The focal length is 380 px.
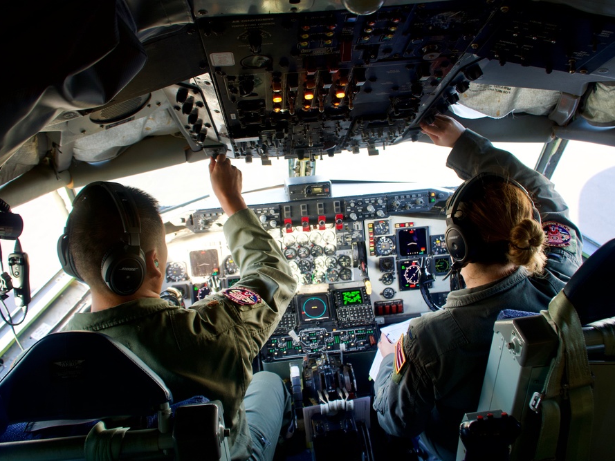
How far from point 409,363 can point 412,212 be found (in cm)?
200

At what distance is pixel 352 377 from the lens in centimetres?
284

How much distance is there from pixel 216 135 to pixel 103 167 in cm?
111

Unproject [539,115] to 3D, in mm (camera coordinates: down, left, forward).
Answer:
(-745, -1495, 2466)

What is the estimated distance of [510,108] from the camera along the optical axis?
2.25 meters

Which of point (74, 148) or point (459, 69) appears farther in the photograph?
point (74, 148)

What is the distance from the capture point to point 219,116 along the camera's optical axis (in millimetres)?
1610

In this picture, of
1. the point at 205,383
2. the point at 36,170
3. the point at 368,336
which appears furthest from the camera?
the point at 368,336

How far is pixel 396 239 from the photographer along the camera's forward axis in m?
3.30

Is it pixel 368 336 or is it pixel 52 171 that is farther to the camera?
pixel 368 336

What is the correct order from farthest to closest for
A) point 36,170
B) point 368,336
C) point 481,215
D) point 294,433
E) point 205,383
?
point 368,336 → point 294,433 → point 36,170 → point 481,215 → point 205,383

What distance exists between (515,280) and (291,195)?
77.7 inches

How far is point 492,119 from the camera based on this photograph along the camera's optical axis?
260cm

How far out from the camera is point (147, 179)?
3.29m

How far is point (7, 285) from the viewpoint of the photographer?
1596 mm

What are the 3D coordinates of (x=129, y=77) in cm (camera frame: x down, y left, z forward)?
(-36, 42, 89)

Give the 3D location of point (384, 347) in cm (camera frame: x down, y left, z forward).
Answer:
(63, -41, 204)

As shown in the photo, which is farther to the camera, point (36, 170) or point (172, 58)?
point (36, 170)

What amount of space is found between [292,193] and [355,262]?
0.84 meters

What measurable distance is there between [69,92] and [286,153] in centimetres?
151

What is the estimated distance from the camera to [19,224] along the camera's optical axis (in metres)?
1.39

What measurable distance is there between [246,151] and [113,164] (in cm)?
109

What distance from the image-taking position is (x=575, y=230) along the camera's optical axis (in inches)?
66.6
